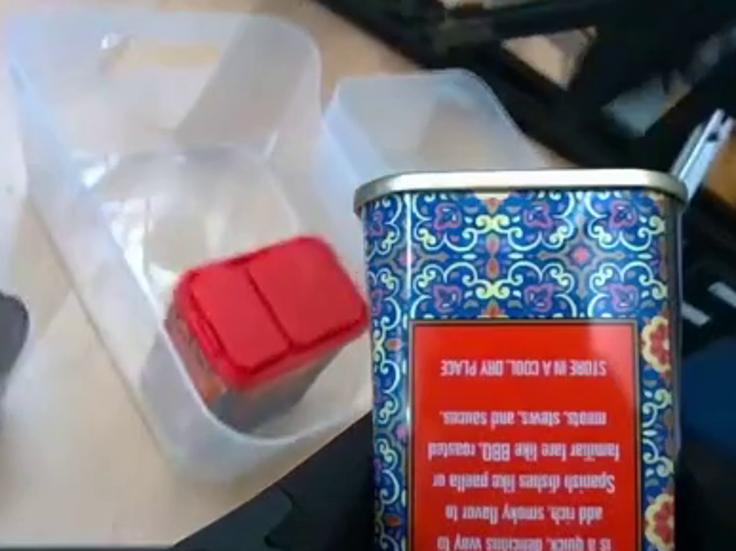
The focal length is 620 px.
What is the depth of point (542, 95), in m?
0.53
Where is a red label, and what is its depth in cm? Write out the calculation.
Location: (527, 527)
Edges: (411, 472), (638, 472)
Size in pixels = 638 - 411 = 227 px
Physical size: about 2.9 cm
Distance from the camera = focal length * physical size / size in pixels = 620 * 2.9 / 227 = 7.9 cm
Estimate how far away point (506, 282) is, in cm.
7.9
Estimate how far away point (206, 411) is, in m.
0.21
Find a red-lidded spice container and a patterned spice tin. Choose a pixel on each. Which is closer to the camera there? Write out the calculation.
Red-lidded spice container: pixel (269, 310), depth: about 22.6 cm
Patterned spice tin: pixel (522, 259), depth: about 7.9 cm
Comparison: 7.9 < 22.6
Answer: patterned spice tin
